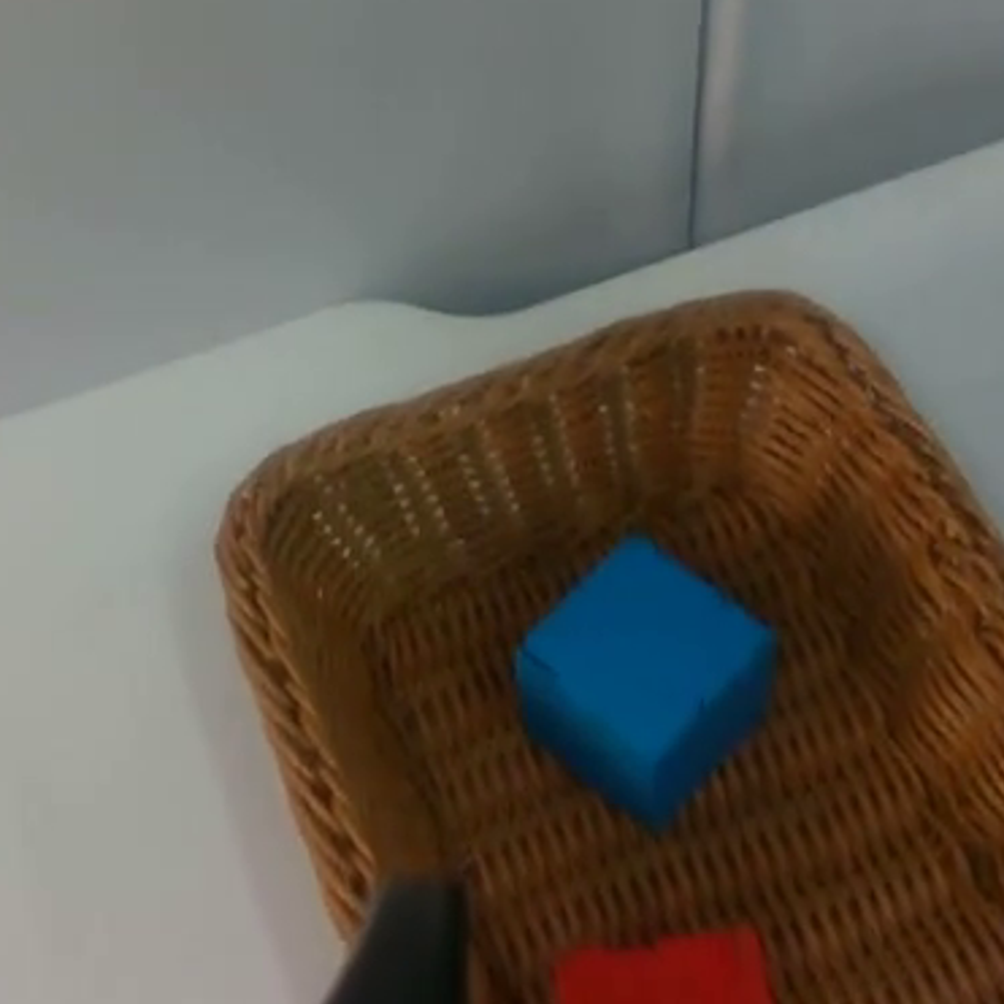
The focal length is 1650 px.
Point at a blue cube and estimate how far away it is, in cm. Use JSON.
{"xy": [648, 669], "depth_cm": 43.3}
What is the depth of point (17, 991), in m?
0.473
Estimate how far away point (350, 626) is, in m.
0.496
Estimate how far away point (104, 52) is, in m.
0.468
